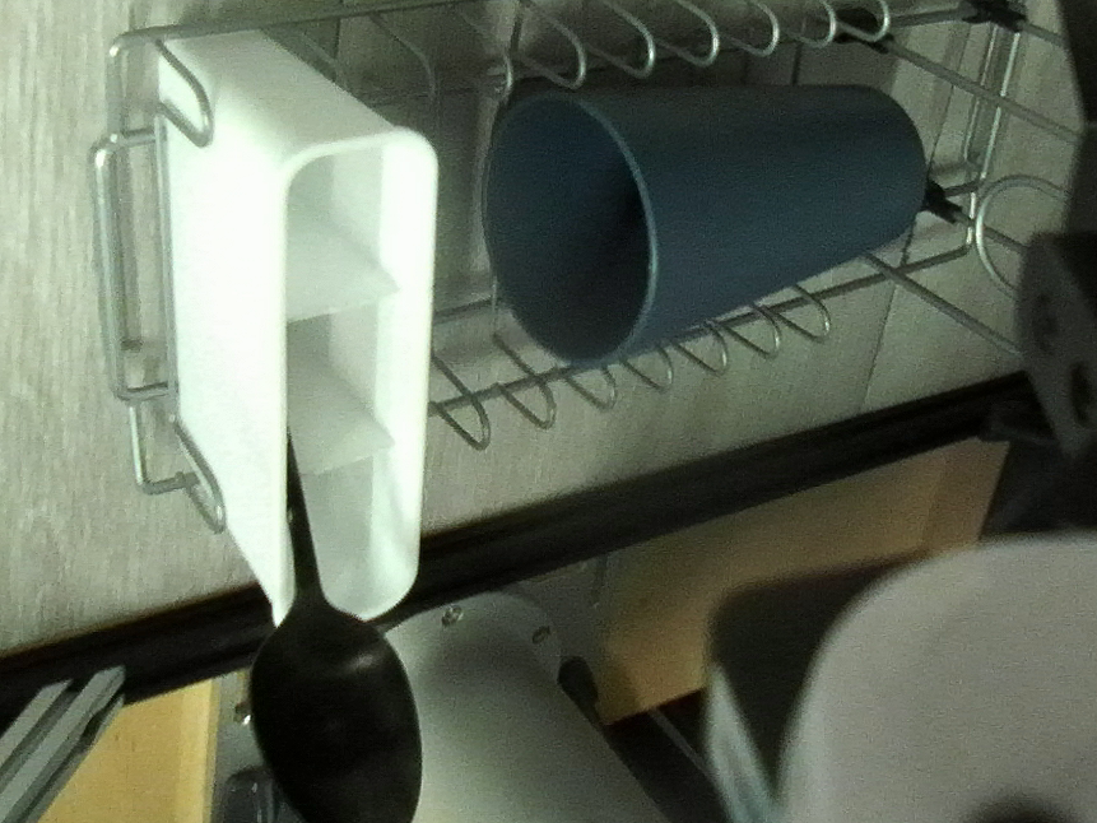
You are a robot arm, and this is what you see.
[request] The white cutlery holder and the dark blue cup: which of them is farther from the lens? Answer in a sentence.
[reply] Seen from the camera, of the white cutlery holder and the dark blue cup the further one is the dark blue cup.
[request] I'm curious how wide the dark blue cup is. I need it in centimetres. Roughly is fine. Answer in a sentence.
[reply] To grasp the dark blue cup, the gripper must open about 8cm.
[request] What's the 3D distance the black spoon @ (335,707) to the dark blue cup @ (691,210)? I need it in centimetres. Roughly is fine. Answer in a sentence.
[reply] The distance of the black spoon from the dark blue cup is about 17cm.
[request] Guess the length of the dark blue cup. I need it in centimetres. Roughly is fine. Answer in a sentence.
[reply] Lengthwise, the dark blue cup comes in at around 16cm.
